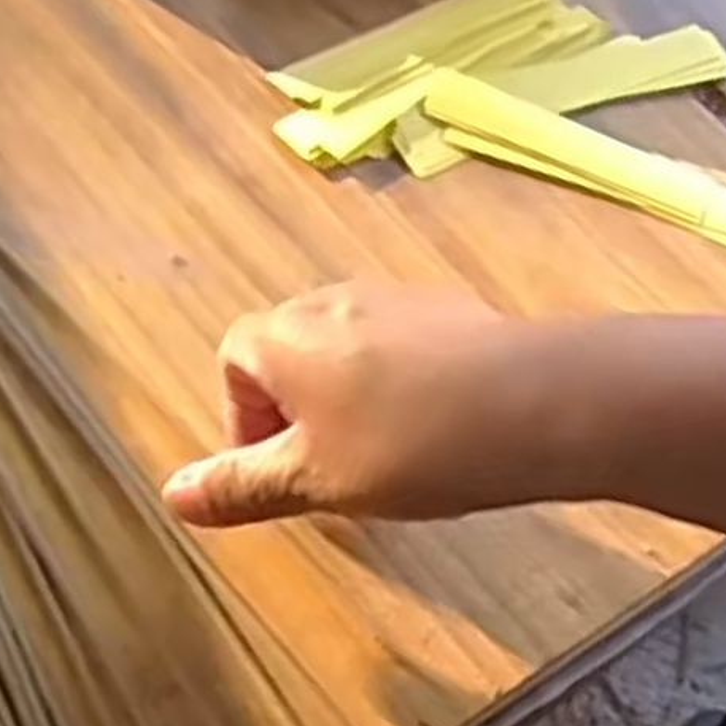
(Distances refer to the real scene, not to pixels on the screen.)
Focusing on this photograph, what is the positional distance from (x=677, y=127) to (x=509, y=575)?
0.201 meters

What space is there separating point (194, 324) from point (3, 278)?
0.067 metres

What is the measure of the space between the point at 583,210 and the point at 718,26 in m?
0.121

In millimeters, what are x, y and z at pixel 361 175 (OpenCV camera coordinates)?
(0, -68, 464)

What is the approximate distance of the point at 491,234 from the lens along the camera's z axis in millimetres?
451

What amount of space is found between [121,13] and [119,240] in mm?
116

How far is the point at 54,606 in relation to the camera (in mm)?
367

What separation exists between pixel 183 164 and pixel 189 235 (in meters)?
0.034

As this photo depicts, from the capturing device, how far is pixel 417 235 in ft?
1.477

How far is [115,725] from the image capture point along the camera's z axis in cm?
34.5

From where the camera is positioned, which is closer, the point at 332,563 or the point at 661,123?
the point at 332,563

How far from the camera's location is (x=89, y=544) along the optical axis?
37.8 cm

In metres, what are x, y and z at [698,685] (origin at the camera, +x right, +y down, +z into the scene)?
(0.219, 0.211, 0.790)

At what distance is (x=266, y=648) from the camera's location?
362 millimetres

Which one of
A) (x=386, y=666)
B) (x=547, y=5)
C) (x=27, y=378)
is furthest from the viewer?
(x=547, y=5)

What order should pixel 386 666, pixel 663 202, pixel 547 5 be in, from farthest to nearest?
pixel 547 5 → pixel 663 202 → pixel 386 666

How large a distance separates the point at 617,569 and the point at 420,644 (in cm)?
6.7

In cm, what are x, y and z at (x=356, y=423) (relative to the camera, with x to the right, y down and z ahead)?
(-0.1, 1.5, 31.2)

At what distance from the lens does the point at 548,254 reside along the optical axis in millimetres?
445

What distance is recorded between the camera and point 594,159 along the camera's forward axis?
466 mm

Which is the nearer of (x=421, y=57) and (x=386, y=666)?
(x=386, y=666)

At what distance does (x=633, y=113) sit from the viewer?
481 mm
